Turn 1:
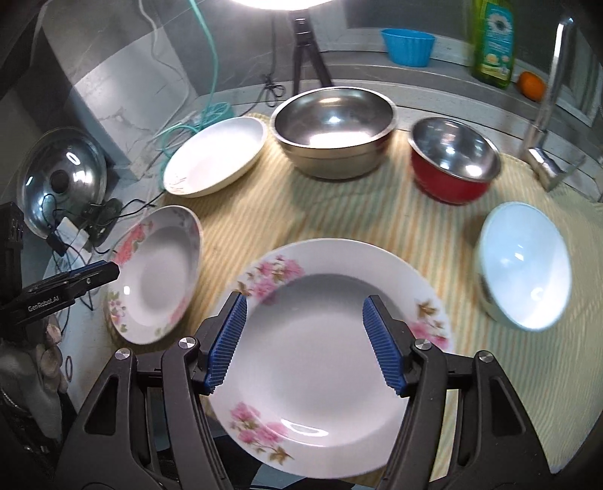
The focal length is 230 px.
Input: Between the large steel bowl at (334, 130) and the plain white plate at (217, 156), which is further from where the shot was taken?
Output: plain white plate
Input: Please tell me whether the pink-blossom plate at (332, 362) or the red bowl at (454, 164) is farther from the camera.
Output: red bowl
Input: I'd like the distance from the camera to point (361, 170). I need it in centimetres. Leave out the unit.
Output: 23.4
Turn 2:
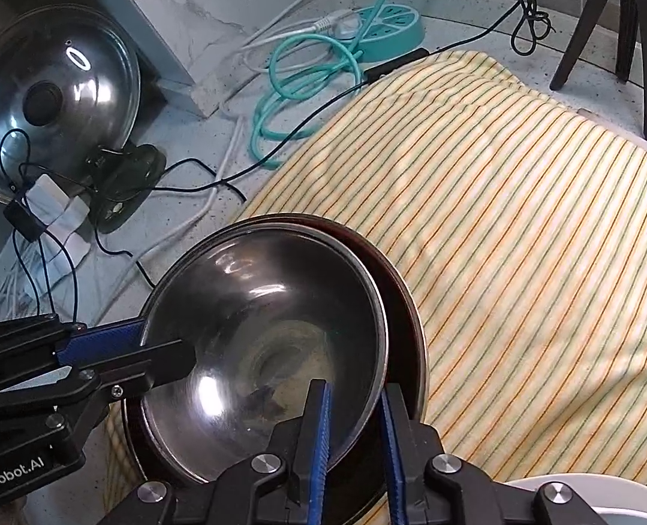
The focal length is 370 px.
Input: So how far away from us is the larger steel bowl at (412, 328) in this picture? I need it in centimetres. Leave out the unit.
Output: 12.2
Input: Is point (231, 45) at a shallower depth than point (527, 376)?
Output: No
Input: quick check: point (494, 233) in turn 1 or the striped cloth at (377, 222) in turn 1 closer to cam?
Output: point (494, 233) in turn 1
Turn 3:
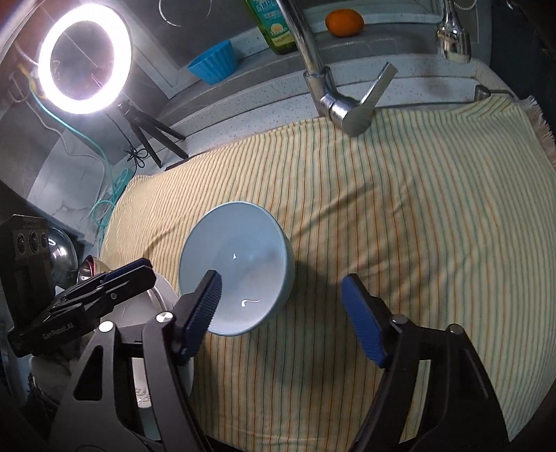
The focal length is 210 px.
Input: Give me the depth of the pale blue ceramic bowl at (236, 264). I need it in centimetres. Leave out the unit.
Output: 20.4
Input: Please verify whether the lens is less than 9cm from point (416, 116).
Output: No
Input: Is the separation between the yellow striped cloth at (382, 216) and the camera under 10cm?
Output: No
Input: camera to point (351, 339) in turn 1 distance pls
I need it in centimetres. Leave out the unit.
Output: 17.6
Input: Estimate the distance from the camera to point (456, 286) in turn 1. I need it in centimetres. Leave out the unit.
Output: 17.6
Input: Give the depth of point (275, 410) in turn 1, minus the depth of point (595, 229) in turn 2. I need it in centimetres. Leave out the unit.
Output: -2.7
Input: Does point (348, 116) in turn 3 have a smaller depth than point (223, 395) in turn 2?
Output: No
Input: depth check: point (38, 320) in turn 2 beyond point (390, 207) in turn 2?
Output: No
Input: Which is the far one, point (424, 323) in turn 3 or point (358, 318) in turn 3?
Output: point (424, 323) in turn 3
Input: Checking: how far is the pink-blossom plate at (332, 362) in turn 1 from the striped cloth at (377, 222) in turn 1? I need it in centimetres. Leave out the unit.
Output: 14.0
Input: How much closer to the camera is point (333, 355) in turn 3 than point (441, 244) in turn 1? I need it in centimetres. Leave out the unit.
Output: 4.7
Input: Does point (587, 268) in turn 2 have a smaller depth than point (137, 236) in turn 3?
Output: Yes
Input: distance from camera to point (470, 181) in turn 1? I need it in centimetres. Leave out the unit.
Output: 16.3
